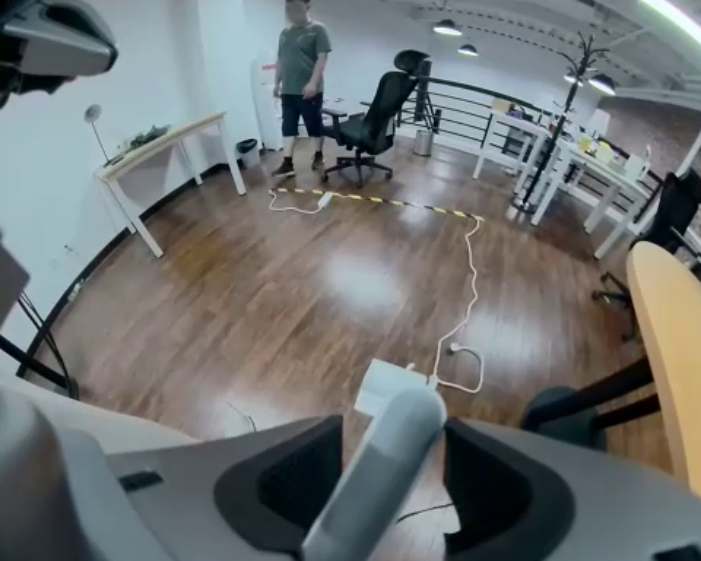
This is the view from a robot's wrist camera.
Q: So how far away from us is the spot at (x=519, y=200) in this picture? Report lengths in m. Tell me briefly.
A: Somewhere near 1.80 m.
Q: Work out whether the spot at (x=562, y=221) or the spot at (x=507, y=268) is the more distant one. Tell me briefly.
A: It would be the spot at (x=562, y=221).
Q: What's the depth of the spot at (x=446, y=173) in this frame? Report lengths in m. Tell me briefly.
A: I'd estimate 2.18 m.
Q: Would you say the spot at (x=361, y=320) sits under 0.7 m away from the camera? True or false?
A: False
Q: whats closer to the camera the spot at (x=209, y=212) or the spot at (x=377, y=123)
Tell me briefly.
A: It looks like the spot at (x=377, y=123) is nearer.
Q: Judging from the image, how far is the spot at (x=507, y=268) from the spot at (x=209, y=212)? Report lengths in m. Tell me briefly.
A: That's roughly 2.43 m.
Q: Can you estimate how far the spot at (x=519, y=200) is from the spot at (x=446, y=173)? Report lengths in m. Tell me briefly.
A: They're about 0.85 m apart.
